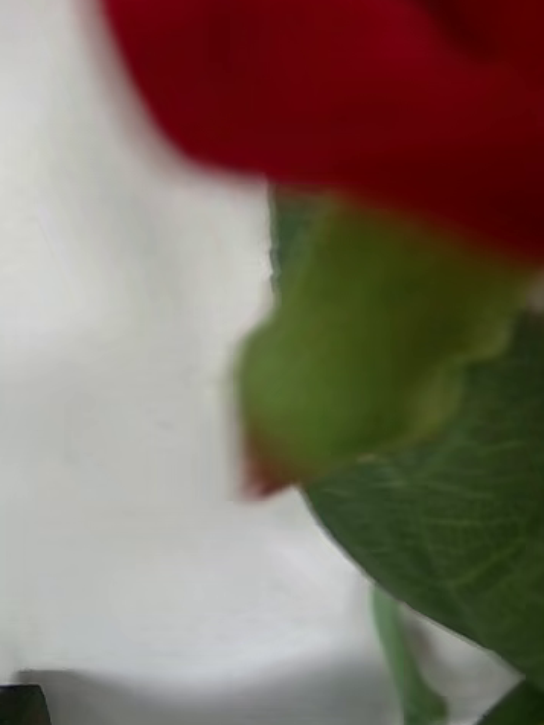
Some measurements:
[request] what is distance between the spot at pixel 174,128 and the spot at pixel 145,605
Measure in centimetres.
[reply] 7 centimetres
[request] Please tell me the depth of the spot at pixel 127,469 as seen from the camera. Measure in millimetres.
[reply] 87 millimetres
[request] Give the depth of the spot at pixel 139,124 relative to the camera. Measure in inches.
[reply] 3 inches
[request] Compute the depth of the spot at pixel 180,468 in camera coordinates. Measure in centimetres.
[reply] 9 centimetres
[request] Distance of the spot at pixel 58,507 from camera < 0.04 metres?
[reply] no
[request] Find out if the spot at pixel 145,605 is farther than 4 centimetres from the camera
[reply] yes
